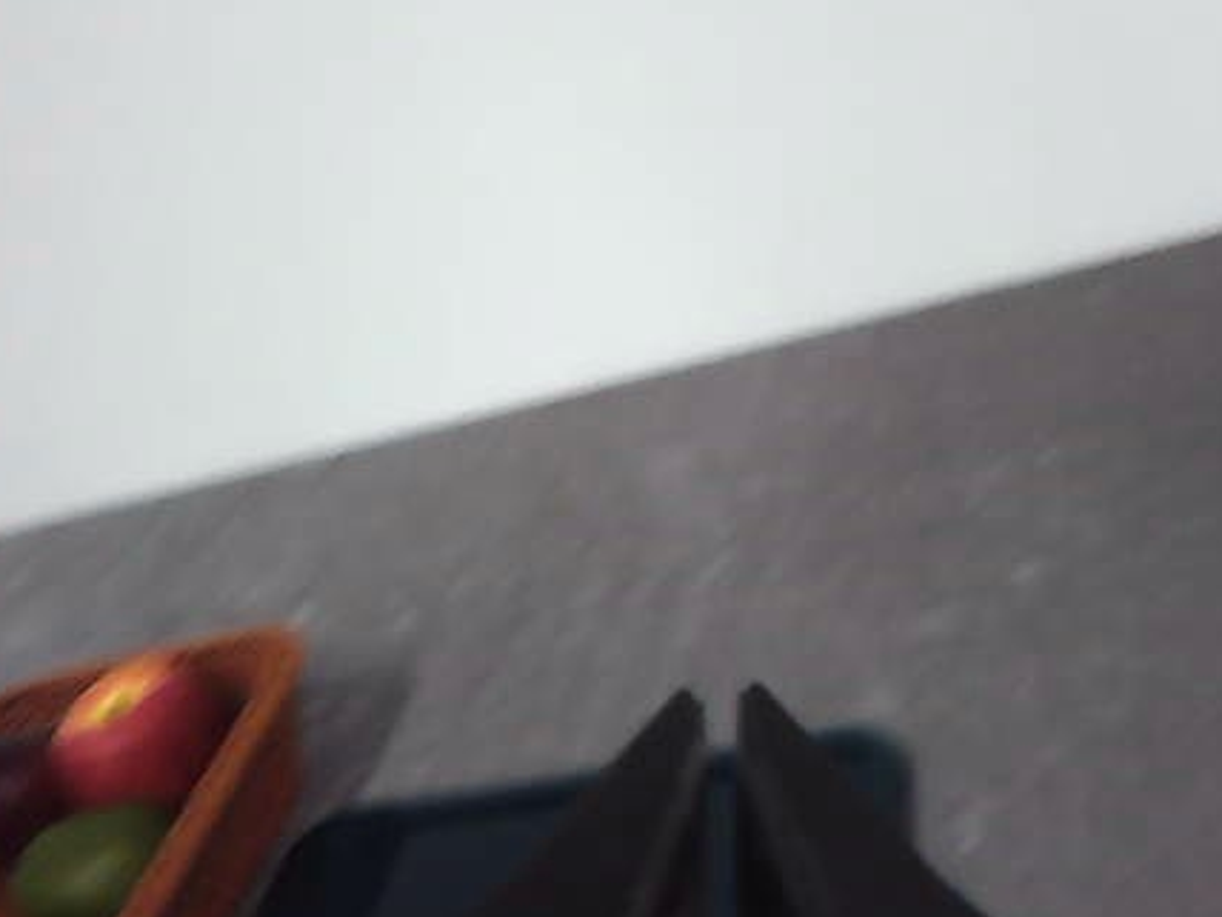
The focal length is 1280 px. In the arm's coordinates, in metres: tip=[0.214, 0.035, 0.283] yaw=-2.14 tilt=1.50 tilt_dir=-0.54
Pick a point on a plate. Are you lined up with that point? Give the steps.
Plate: at (421, 915)
Spot straight below the gripper: below the picture
Offset right in the picture ≈ -0.218 m
Offset up in the picture ≈ 0.267 m
Picture right, in the arm's axes = (cos(yaw), sin(yaw)) = (cos(-2.14), sin(-2.14)) = (-0.539, -0.842)
Picture up, in the arm's axes = (-sin(yaw), cos(yaw)) = (0.842, -0.539)
Move = offset right × picture right + offset up × picture up = -0.218 × (-0.539, -0.842) + 0.267 × (0.842, -0.539) = (0.342, 0.040) m
New position = tip + move = (0.214, 0.035) + (0.342, 0.040) = (0.556, 0.075) m
Length of the move = √(0.342² + 0.040²) = 0.344 m
Lined up (within 0.02 m)? 0.344 ≥ 0.02, so no
